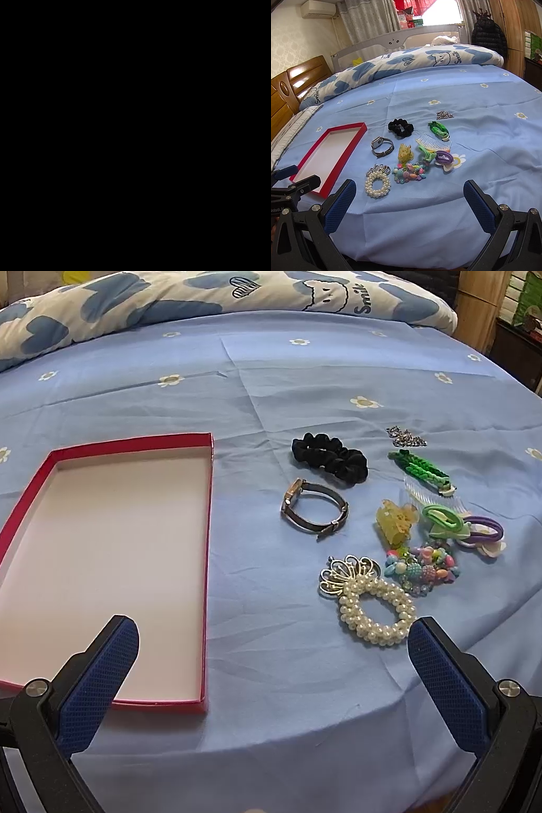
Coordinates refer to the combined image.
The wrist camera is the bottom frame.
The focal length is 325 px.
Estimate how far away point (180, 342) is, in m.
0.650
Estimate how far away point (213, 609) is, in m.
0.232
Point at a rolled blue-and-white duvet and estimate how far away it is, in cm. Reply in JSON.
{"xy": [183, 302], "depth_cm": 72.5}
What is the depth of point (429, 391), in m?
0.553
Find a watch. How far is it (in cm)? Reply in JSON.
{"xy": [315, 509], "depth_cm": 31.3}
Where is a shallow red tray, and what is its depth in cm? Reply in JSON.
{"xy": [204, 548], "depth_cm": 27.0}
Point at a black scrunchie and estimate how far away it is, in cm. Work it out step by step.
Position in the image: (330, 457)
Edge pixels: (293, 439), (367, 473)
Span in pixels = √((367 - 293)² + (473 - 439)²) = 81 px
True span ≈ 9.3 cm
Distance from the camera = focal length × true span / span in pixels = 325 × 9.3 / 81 = 37.3 cm
